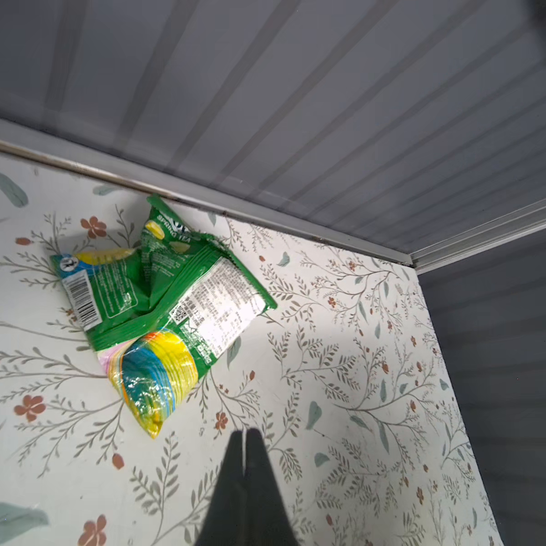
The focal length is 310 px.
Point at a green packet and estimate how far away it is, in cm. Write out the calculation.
Position in the image: (160, 347)
Edge pixels: (97, 353), (218, 240)
Size in pixels = √((218 − 97)² + (353 − 240)²) = 166 px
Real size ≈ 11.1 cm
Depth = focal length × real size ÷ size in pixels = 310 × 11.1 ÷ 166 = 20.7 cm
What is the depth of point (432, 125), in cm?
32.1
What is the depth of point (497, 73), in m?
0.274
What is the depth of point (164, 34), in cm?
20.5
